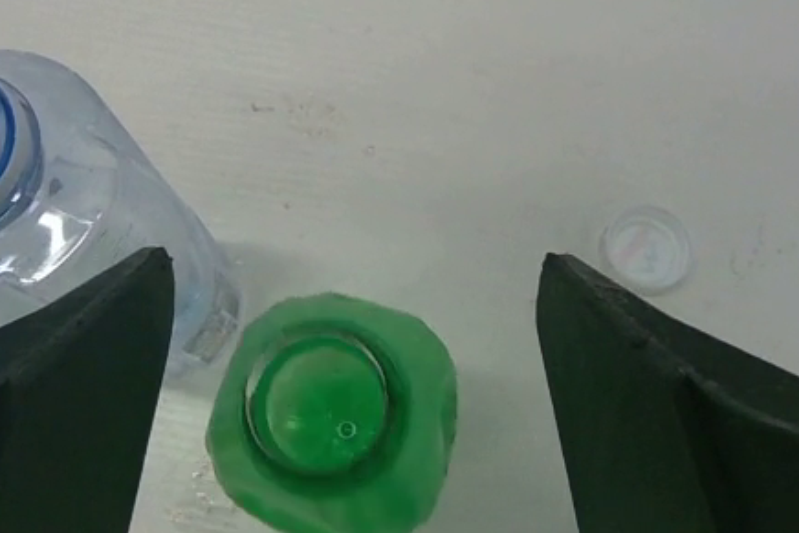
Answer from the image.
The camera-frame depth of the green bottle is 0.136 m.
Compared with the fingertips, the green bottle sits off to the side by 0.003 m to the left.
